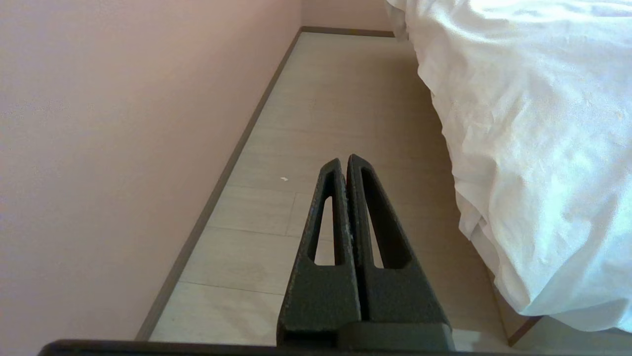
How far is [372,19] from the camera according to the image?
7.674 ft

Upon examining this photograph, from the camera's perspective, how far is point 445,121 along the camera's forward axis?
60.9cm

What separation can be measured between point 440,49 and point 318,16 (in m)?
1.88

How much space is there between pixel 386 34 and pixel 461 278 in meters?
2.01

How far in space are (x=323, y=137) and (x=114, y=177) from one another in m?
0.91

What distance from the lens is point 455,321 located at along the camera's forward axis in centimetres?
81.2

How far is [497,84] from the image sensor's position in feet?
1.62

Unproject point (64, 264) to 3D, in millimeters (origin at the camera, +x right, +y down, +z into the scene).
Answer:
(-409, 131, 512)

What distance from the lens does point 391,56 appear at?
2.08 metres

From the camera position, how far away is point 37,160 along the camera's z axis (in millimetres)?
450

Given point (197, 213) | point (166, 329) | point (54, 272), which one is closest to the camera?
point (54, 272)

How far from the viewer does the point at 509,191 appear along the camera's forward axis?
0.42 m

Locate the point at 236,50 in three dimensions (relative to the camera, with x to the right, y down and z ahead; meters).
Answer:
(-0.295, -0.481, 1.164)

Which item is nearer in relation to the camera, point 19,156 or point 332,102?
point 19,156

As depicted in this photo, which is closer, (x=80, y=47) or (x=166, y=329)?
(x=80, y=47)

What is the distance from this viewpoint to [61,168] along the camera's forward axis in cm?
49.1

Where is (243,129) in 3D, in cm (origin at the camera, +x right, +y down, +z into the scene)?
(-30.6, -22.2, 132.7)

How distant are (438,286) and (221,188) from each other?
0.76m

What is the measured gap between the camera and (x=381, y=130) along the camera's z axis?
4.750 ft

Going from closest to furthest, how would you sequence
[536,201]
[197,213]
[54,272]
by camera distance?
[536,201], [54,272], [197,213]

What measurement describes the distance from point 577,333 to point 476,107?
0.56m

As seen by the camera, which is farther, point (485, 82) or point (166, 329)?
point (166, 329)

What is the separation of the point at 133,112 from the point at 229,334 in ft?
1.81
